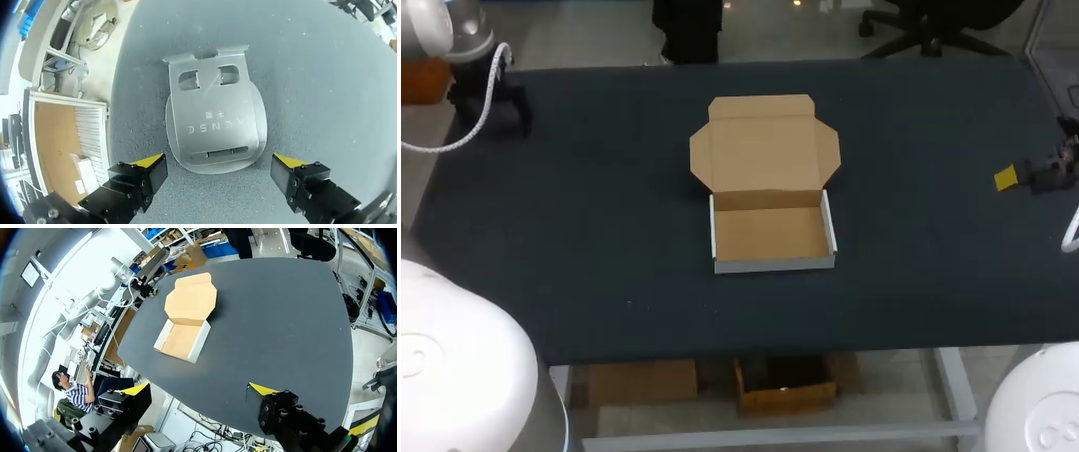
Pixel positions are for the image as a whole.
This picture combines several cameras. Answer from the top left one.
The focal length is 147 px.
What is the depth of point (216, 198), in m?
0.12
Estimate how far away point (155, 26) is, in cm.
13.3
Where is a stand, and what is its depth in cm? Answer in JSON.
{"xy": [212, 123], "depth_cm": 10.4}
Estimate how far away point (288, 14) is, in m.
0.14
